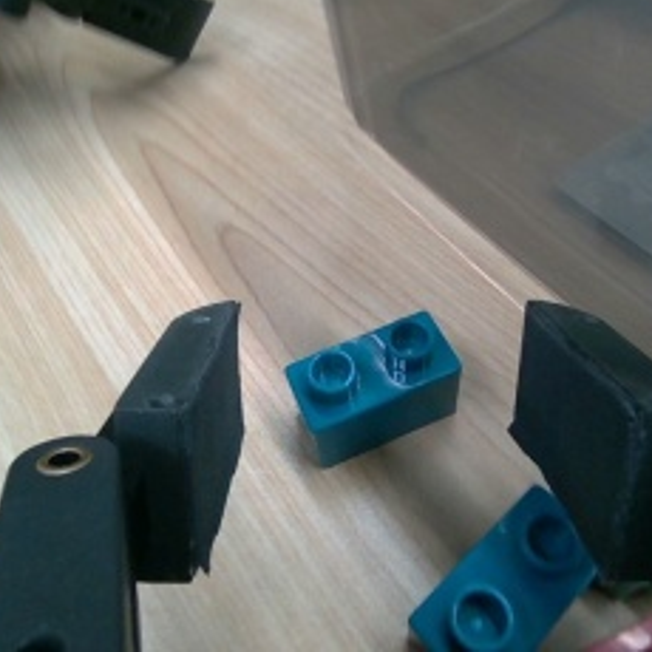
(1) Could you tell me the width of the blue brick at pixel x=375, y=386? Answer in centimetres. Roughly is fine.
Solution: Looks like 3 centimetres.
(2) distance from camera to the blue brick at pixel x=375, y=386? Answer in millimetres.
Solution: I'd estimate 116 millimetres.
